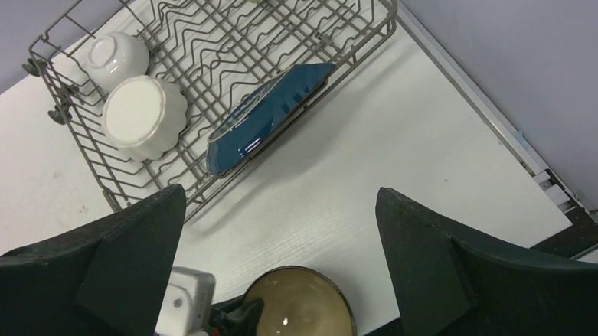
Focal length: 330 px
How far does the hand have to reach forward to get level with the blue leaf-shaped dish seen at (258,115)? A rough figure will do.
Answer: 19 cm
In the approach direction, what's the distance between the fingertips and the small white bowl seen at (145,108)? A rough figure will do.
Answer: 29 cm
am i left of the small white bowl seen at (145,108)
Reply YES or NO.
Answer: NO
For alignment with the blue leaf-shaped dish seen at (258,115), is a rightward move of the end effector required? Reply YES or NO.
Answer: NO
whats the distance to the brown bowl seen at (308,311) from the gripper fingers
A rough figure will do.
Answer: 30 cm
